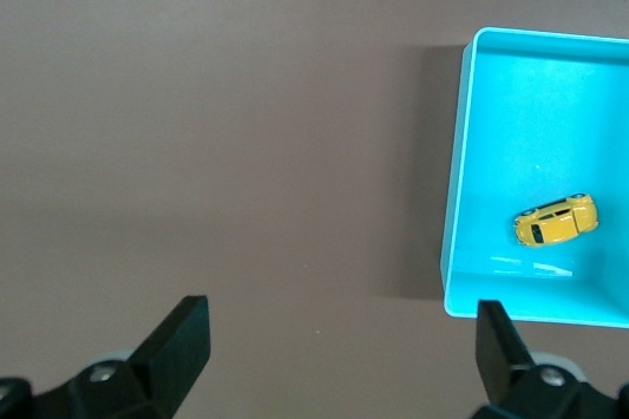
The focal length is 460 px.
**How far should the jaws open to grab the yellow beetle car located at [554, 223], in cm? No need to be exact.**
Close to 5 cm.

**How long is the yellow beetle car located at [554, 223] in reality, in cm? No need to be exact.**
About 10 cm, I think.

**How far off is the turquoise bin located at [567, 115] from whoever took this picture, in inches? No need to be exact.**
That's 23 in.

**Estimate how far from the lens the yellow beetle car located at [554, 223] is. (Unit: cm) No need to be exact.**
It's about 57 cm away.

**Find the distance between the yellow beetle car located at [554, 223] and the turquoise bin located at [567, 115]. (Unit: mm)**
Approximately 139 mm.

